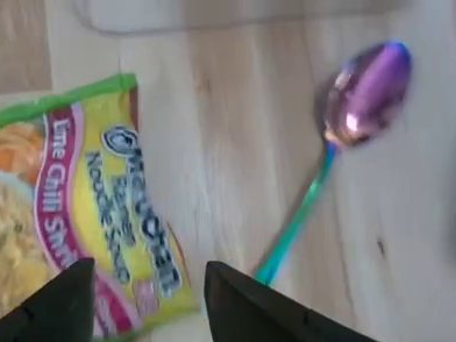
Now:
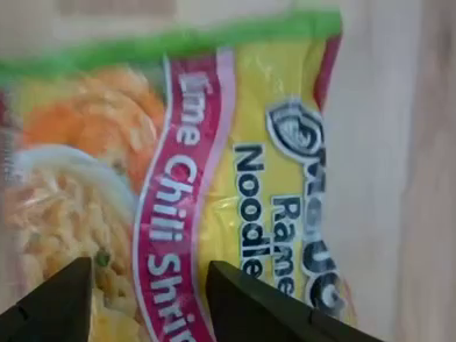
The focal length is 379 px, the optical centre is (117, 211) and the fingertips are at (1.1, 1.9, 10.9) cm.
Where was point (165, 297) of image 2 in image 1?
[57, 244]
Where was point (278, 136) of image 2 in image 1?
[109, 145]
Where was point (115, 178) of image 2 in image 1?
[20, 183]
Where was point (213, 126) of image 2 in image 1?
[72, 145]
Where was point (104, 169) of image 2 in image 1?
[12, 178]
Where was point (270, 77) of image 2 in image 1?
[103, 114]
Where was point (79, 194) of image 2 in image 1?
[0, 195]
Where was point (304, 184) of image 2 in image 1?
[127, 168]
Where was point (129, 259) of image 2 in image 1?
[33, 225]
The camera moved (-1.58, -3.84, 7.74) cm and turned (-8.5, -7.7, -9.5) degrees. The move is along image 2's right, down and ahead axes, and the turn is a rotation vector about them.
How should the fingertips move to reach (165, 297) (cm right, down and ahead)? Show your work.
In image 1: (57, 244)
Lens distortion: small
With the camera's turn undone = (57, 244) rotated by (8.5, 7.7, 9.5) degrees = (108, 182)
Parallax in y = 182 - 297 = -115 px
Pixels from centre = 182 - 211 = -29 px
Depth = (focal length · move down - pixels from centre · move ahead) / parallax = (379 · (-3.84) - (-29) · 7.74) / (-115) = (-1455.36 - (-224.46)) / (-115) = -1230.9 / (-115) = 10.7 cm
Right of the camera = (x - centre x) · depth / focal length = (165 - 117) · 10.7 / 379 = 1.4 cm
Down from the camera = (y - centre y) · depth / focal length = (297 - 211) · 10.7 / 379 = 2.4 cm
Offset = (right, down, depth) - fingertips = (1.4, 2.4, 10.7) - (1.1, 1.9, 10.9) = (0.3, 0.5, -0.2) cm
Between the fingers? yes
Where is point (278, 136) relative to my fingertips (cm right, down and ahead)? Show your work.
In image 1: (109, 145)
Lens distortion: small
With the camera's turn undone = (109, 145) rotated by (8.5, 7.7, 9.5) degrees = (177, 88)
Parallax in x = 177 - 278 = -101 px
Pixels from centre = 177 - 117 = 60 px
Depth = (focal length · move right - pixels from centre · move ahead) / parallax = (379 · (-1.58) - 60 · 7.74) / (-101) = (-598.82 - 464.4) / (-101) = -1063.22 / (-101) = 10.5 cm
Right of the camera = (x - centre x) · depth / focal length = (278 - 117) · 10.5 / 379 = 4.5 cm
Down from the camera = (y - centre y) · depth / focal length = (136 - 211) · 10.5 / 379 = -2.1 cm
Offset = (right, down, depth) - fingertips = (4.5, -2.1, 10.5) - (1.1, 1.9, 10.9) = (3.4, -4.0, -0.4) cm
Between the fingers? no
